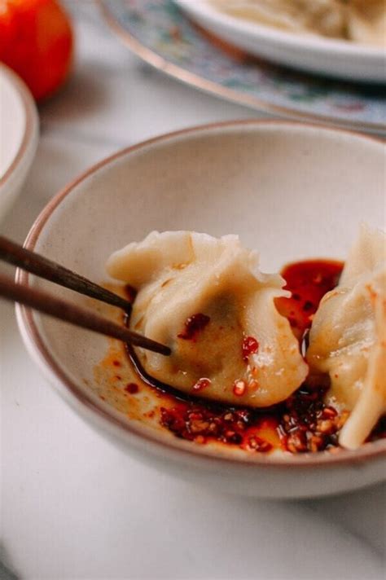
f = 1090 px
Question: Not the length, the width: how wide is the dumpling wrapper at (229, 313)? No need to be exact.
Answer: 0.04m

